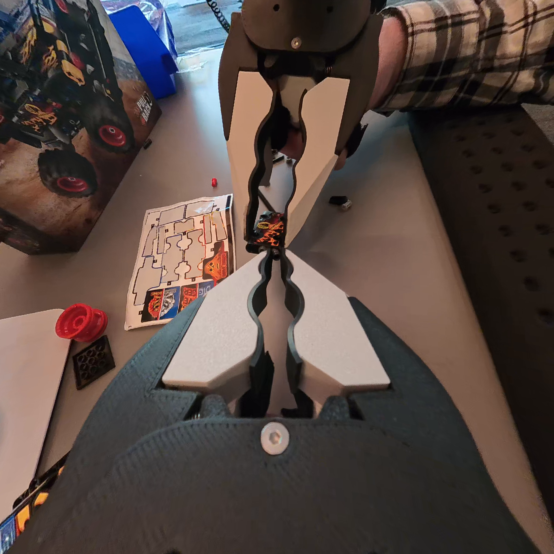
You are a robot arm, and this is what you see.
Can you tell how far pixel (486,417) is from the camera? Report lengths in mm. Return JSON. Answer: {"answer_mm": 142}
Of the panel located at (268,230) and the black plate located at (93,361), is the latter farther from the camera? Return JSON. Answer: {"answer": true}
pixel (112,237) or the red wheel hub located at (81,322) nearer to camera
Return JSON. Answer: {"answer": "red wheel hub located at (81,322)"}
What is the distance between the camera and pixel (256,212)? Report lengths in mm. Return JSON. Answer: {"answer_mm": 162}
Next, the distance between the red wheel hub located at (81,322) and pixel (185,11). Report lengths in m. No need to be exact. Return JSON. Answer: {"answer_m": 3.99}
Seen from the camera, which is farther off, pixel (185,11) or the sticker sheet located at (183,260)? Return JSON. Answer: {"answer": "pixel (185,11)"}
